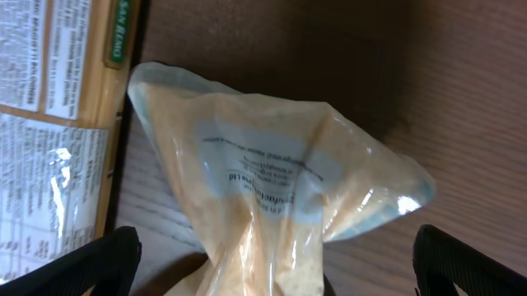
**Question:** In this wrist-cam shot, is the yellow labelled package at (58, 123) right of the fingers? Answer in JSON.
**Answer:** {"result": false}

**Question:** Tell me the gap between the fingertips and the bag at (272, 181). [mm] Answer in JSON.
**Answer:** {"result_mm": 24}

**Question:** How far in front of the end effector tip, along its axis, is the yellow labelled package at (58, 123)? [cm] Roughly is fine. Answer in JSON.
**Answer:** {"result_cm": 3}

